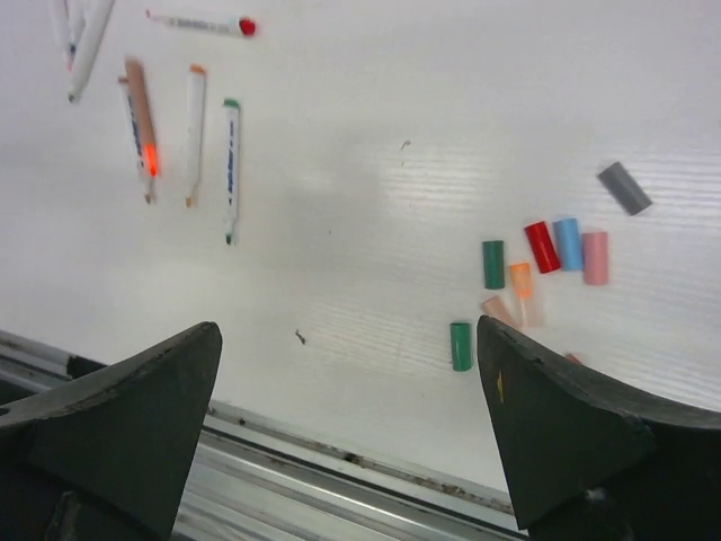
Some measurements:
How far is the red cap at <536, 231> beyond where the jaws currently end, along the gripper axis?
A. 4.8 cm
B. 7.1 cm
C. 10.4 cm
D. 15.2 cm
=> C
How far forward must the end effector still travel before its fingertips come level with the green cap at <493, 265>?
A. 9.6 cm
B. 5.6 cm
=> A
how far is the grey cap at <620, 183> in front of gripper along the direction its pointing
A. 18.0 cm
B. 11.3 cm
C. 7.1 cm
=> B
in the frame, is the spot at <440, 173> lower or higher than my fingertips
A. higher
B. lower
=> A
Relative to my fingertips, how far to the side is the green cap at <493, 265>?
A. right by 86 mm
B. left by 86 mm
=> A
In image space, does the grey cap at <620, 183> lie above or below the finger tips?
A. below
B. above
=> B
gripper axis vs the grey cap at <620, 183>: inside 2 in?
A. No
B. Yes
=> A
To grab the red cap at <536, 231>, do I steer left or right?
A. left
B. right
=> B
